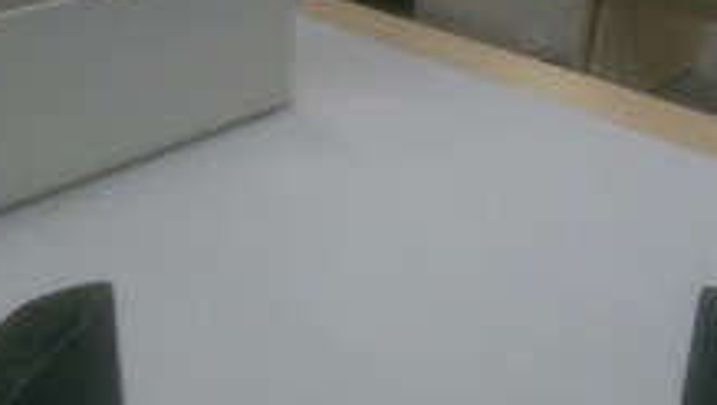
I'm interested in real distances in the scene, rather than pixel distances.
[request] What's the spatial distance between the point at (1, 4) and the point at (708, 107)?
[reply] Around 79.0 inches
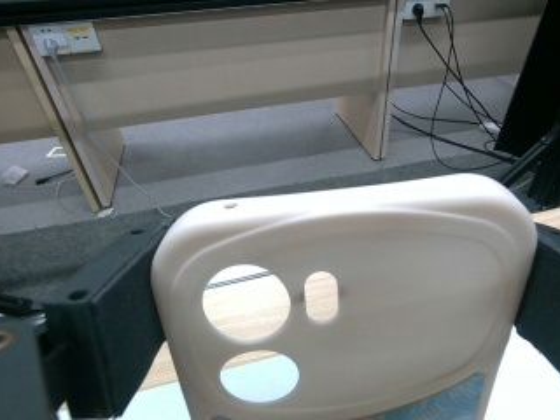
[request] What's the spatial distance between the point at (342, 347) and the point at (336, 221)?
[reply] Around 1.2 inches
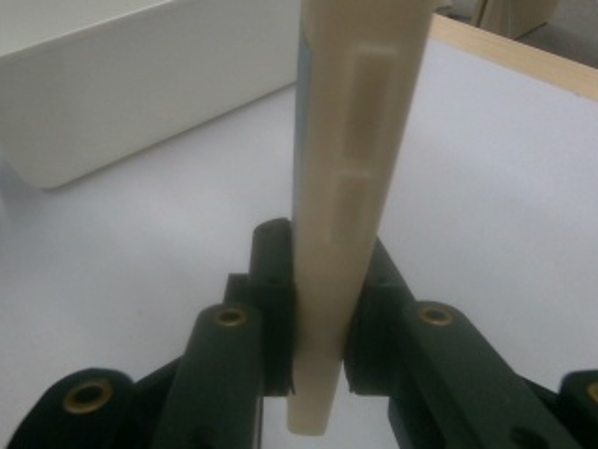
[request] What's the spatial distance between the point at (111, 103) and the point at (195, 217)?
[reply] Around 3.6 inches
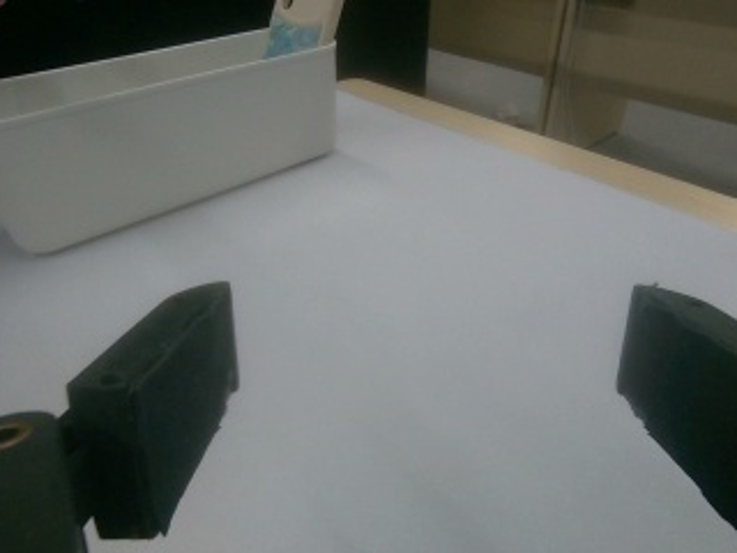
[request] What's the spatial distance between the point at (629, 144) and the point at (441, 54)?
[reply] Around 41.3 inches
